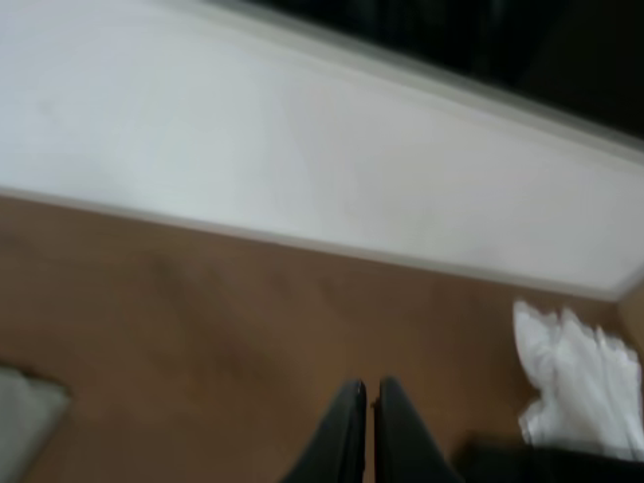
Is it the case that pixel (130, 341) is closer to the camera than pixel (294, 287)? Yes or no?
Yes.
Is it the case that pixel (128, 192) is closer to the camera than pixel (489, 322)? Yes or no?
Yes.
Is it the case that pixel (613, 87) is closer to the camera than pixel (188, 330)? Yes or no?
No.
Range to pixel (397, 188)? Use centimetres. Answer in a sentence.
The camera is 78.2 centimetres from pixel (397, 188).
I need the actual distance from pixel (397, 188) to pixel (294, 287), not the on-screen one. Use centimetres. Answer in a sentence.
They're about 25.7 centimetres apart.
